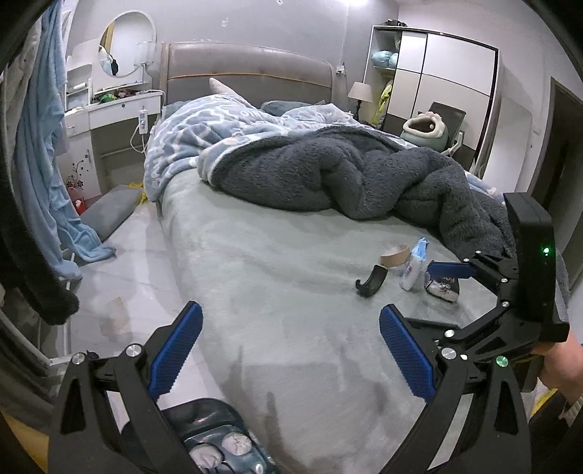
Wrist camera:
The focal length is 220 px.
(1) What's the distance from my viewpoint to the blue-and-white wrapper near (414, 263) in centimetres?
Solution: 25.3 cm
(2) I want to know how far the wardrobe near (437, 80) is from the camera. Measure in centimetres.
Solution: 136.4 cm
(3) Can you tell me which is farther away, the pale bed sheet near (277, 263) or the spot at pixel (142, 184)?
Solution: the spot at pixel (142, 184)
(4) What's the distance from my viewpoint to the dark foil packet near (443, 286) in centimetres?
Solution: 26.2 cm
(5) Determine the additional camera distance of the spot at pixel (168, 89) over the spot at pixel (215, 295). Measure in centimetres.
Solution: 76.6 cm
